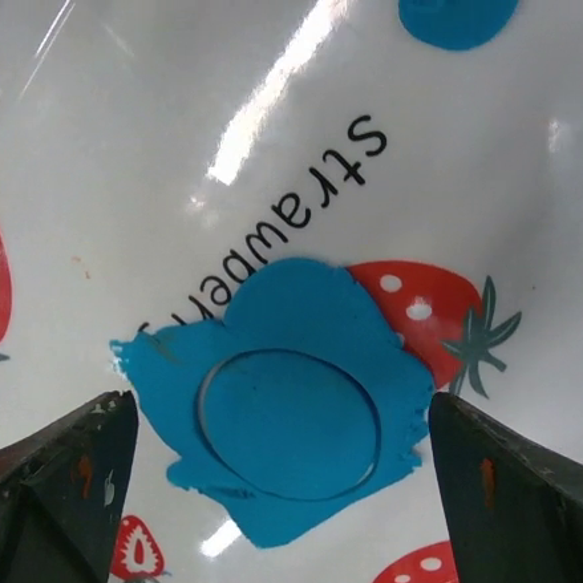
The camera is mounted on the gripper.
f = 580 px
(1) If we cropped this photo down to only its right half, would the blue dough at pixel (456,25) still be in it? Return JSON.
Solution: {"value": "yes"}
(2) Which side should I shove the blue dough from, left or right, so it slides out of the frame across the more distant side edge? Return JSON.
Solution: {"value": "right"}
